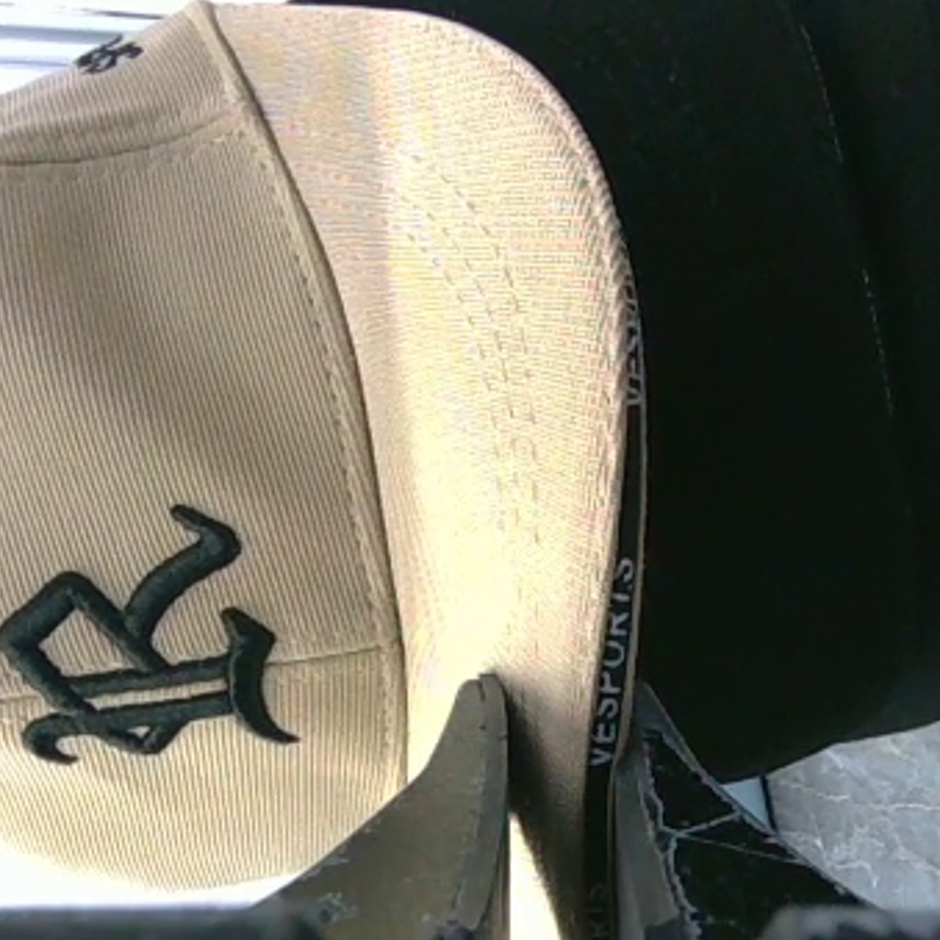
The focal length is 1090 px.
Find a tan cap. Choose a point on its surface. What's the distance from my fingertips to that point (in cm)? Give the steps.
Where the fingertips would meet: at (574, 714), depth ≈ 14.9 cm
Tan cap: at (164, 406), depth ≈ 16.9 cm
Forward = object depth - fingertip depth = 16.9 - 14.9 = 2.0 cm
Right of the fingertips ≈ -6.4 cm
Down from the fingertips ≈ -4.6 cm
Straight-line distance = sqrt(forward^2 + right^2 + down^2) = sqrt(2.0^2 + (-6.4)^2 + (-4.6)^2) = 8.1 cm
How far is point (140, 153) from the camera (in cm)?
16.7
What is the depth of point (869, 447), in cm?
17.0
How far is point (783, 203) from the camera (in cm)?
16.6
